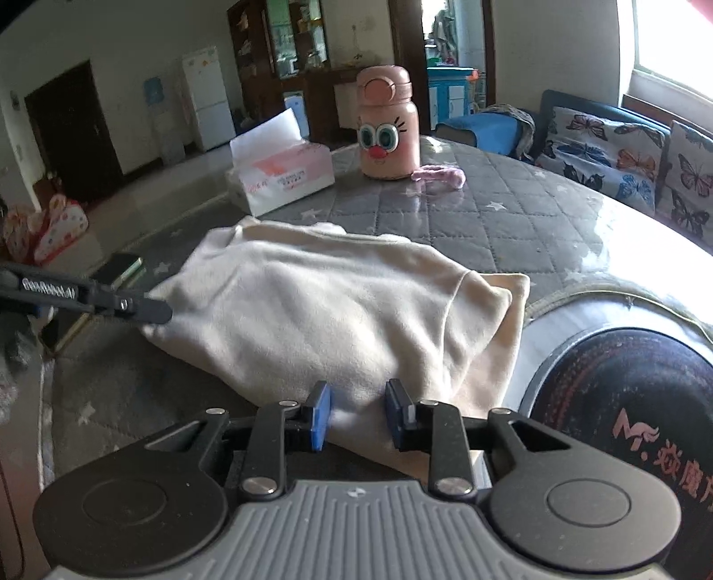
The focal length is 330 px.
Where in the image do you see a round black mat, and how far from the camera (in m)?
[624, 409], 0.150 m

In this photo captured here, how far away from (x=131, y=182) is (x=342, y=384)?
510.5 cm

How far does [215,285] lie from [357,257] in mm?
114

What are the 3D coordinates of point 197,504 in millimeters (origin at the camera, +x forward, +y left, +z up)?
(47, 29, -35)

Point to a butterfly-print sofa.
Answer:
(624, 151)

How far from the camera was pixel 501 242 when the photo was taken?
28.8 cm

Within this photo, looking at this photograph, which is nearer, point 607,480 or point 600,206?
point 607,480

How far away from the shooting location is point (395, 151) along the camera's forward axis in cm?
38.6

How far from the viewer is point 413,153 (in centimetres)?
40.0

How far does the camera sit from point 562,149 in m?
1.19

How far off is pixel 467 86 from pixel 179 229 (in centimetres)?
365.4

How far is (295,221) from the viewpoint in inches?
14.15

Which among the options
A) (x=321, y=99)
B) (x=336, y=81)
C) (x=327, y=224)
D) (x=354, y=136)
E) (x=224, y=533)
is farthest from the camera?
(x=354, y=136)

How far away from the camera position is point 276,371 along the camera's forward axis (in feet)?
0.57

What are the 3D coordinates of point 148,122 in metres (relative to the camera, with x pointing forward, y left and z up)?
(3.332, 2.852, 2.557)

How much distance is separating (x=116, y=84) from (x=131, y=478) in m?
5.11

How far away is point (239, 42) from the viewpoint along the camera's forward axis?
328.1 centimetres

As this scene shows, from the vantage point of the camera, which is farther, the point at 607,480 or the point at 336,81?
the point at 336,81

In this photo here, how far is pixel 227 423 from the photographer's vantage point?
85 mm
